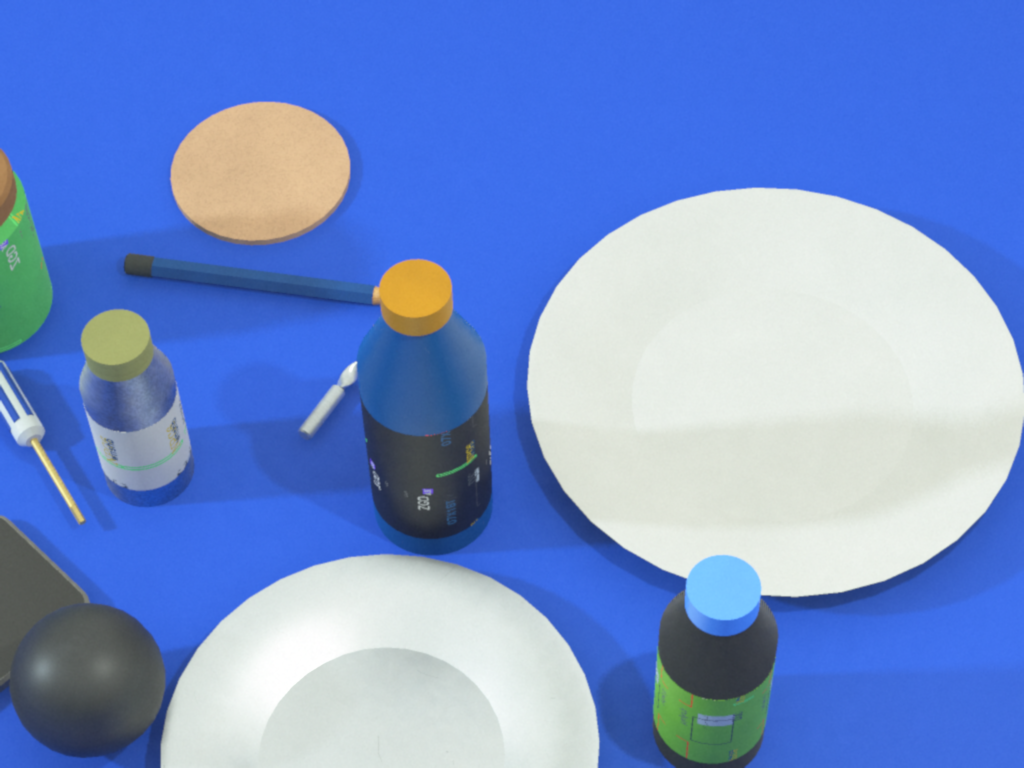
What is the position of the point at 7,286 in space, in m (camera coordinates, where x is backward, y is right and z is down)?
(-1.148, -0.240, -0.046)

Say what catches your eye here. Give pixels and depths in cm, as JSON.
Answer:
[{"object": "bottle", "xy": [425, 414], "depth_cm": 102.3}, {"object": "ball", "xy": [87, 680], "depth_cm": 101.5}]

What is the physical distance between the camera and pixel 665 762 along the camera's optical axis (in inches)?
41.64

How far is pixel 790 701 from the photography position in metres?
1.073

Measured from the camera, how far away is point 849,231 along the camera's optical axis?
1201 mm

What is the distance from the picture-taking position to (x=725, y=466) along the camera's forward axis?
1139 mm

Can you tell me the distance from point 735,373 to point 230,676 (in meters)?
0.286

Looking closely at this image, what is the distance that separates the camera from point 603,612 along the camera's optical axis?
1101 mm

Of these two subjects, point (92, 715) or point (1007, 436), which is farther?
point (1007, 436)

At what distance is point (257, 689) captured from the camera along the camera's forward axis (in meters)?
1.072

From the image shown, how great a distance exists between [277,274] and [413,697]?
24.3 centimetres

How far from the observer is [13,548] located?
1116mm

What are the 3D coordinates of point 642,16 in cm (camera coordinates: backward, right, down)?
(-130.9, 7.1, -19.9)

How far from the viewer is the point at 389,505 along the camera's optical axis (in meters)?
1.095

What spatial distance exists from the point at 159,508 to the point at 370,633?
125 millimetres

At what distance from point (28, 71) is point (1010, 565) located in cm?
57.8

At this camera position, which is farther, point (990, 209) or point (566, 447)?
point (990, 209)

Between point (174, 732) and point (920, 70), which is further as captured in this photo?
point (920, 70)
